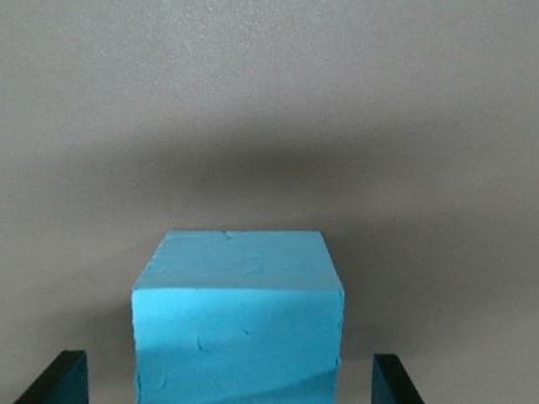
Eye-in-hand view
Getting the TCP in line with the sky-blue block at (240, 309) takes 0 centimeters right and 3 centimeters up.
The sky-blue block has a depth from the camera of 14 centimeters.
